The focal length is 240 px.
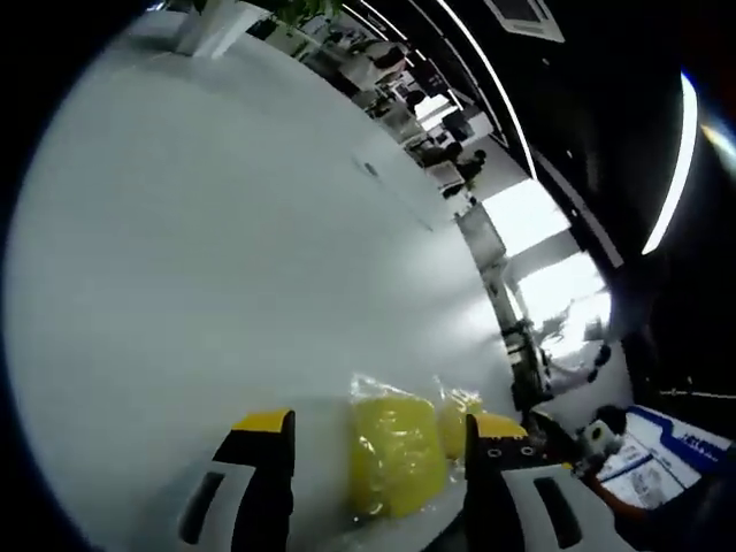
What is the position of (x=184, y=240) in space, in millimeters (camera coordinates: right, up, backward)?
(-126, 38, -116)

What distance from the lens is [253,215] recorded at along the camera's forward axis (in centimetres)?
17.2

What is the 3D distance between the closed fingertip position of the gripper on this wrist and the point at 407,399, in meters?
0.05

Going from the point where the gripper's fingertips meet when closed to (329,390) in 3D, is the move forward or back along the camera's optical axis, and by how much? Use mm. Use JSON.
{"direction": "forward", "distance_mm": 42}

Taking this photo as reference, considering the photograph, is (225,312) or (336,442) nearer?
(225,312)

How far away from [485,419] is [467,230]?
1475 mm

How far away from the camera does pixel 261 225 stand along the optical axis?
0.18 m

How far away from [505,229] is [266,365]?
5.44 metres

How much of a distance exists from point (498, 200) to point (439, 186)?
8.977 ft

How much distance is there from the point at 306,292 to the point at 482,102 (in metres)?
6.67

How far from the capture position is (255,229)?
0.17 meters

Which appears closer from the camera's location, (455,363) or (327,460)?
(327,460)

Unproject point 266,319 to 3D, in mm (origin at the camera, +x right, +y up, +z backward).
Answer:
(-76, -12, -150)

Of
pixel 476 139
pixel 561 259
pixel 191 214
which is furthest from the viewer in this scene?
pixel 476 139

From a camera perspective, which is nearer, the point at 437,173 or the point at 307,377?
the point at 307,377

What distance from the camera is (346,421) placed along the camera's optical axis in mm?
165

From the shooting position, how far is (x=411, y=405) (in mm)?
166

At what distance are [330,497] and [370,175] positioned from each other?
48.3cm

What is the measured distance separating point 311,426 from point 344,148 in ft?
1.46

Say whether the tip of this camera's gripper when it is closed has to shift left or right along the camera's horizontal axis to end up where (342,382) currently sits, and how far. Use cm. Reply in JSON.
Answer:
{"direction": "left", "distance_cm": 2.7}

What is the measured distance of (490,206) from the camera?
4.83m

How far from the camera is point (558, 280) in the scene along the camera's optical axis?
3.76 metres

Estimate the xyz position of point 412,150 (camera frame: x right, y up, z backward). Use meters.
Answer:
(0.471, 2.240, -3.114)

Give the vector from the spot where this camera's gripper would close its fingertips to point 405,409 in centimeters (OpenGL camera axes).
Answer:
(2.0, -2.6, -3.4)

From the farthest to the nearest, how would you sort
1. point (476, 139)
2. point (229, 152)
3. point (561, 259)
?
point (476, 139), point (561, 259), point (229, 152)

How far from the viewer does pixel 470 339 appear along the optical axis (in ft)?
1.59

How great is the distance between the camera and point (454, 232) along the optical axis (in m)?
0.89
